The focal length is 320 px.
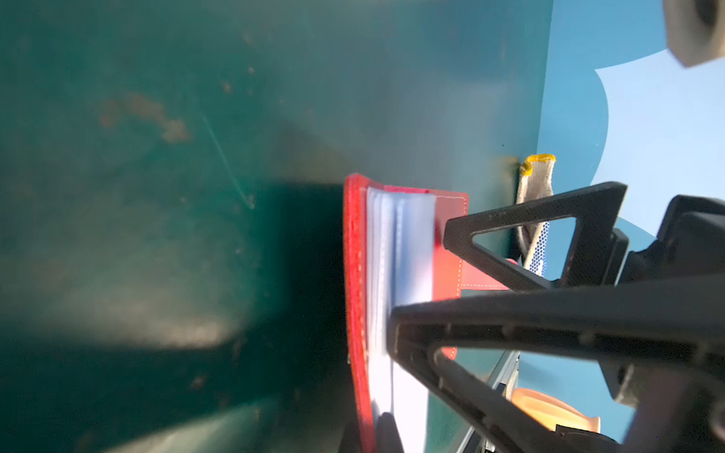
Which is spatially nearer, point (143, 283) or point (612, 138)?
point (143, 283)

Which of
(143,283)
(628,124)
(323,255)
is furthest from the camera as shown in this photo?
(628,124)

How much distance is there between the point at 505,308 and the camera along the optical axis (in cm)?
7.8

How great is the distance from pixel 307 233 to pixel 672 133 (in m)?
0.649

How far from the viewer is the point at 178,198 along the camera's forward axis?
0.218 feet

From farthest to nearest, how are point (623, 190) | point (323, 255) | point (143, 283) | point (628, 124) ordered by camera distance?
1. point (628, 124)
2. point (623, 190)
3. point (323, 255)
4. point (143, 283)

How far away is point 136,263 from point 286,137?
0.045 m

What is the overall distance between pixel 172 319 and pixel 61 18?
0.051 m

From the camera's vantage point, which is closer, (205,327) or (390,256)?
(205,327)

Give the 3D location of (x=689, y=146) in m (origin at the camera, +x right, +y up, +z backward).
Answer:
(0.497, 0.114, -0.488)

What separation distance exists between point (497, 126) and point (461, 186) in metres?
0.105

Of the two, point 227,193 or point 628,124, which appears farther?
point 628,124

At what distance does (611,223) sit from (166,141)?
17.0 centimetres

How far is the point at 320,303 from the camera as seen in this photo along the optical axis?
4.22 inches

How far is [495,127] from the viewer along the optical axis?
0.285 meters

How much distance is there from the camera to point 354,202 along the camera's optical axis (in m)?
0.086

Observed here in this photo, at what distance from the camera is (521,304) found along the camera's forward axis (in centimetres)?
7.7

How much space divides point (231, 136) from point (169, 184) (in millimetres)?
18

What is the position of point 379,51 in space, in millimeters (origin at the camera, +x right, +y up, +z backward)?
(6, 60, -121)

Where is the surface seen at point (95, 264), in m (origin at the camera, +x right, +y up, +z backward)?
(-0.046, -0.006, -0.056)

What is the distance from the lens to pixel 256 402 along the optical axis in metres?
0.089

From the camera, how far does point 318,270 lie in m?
0.105

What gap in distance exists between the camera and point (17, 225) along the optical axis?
0.157ft
